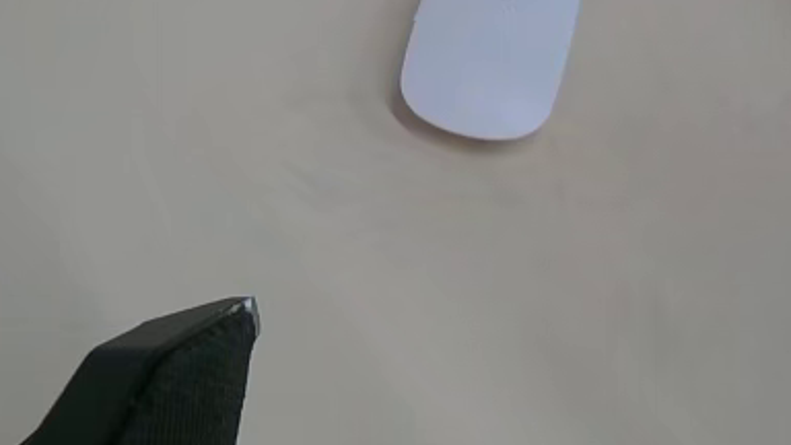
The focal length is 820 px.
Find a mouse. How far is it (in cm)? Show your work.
Location: (495, 36)
Edge pixels: (415, 19), (566, 60)
Apparent size = sqrt((566 - 415)^2 + (60 - 19)^2) = 156 px
Actual size ≈ 5.6 cm
Distance from the camera = focal length * actual size / apparent size = 820 * 5.6 / 156 = 29.4 cm
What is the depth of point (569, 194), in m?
0.248
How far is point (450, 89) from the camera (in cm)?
26.8
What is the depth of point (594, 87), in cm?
28.3
